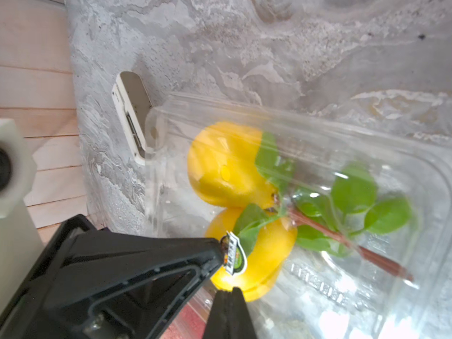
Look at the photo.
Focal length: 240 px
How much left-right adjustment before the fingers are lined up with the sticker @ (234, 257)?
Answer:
0.001 metres to the right, more or less.
